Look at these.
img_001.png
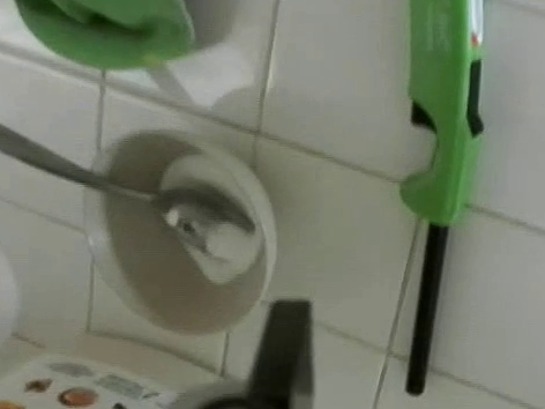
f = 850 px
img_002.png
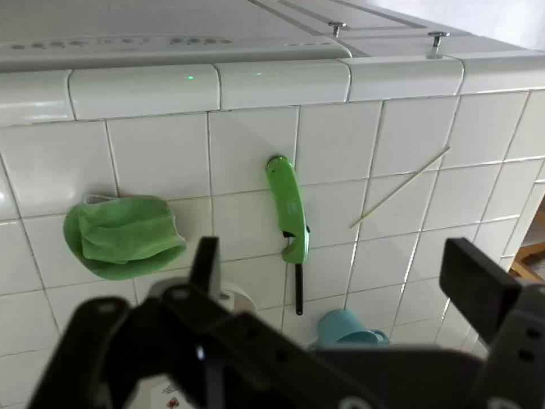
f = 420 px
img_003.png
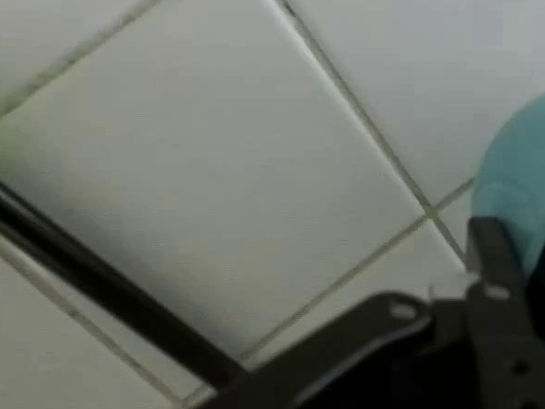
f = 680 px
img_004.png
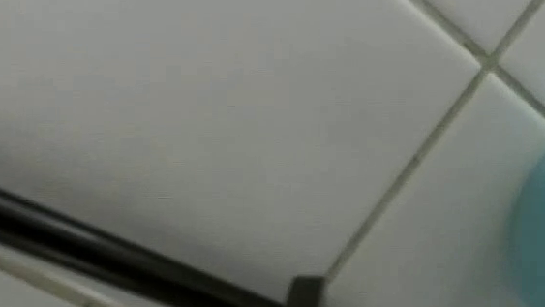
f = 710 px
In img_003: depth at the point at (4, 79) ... 0.204 m
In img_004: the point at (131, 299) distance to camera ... 0.193 m
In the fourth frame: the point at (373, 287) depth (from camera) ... 0.207 m
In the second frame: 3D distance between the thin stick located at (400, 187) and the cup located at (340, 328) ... 0.250 m
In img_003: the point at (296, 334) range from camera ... 0.250 m
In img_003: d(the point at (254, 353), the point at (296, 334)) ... 0.016 m
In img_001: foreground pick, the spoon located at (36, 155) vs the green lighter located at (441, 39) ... the green lighter
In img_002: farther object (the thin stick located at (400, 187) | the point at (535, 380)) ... the thin stick located at (400, 187)
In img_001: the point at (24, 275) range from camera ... 0.662 m
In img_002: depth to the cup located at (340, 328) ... 0.686 m
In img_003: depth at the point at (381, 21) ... 0.210 m
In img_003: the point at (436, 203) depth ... 0.238 m
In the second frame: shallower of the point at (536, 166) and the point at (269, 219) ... the point at (269, 219)
